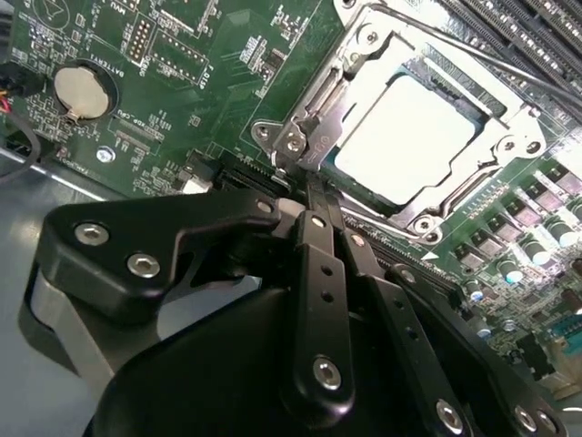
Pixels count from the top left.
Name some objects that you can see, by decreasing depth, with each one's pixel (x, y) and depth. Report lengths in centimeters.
silver screw: [508, 325], 20.2 cm
silver screw: [105, 154], 15.4 cm
silver screw: [262, 132], 14.8 cm
silver screw: [293, 145], 14.3 cm
green motherboard: [188, 76], 13.6 cm
black memory slot: [486, 25], 12.0 cm
silver screw: [546, 420], 8.0 cm
silver screw: [523, 417], 7.7 cm
silver screw: [85, 233], 7.0 cm
silver screw: [141, 265], 7.0 cm
silver screw: [446, 413], 6.5 cm
silver screw: [326, 372], 6.3 cm

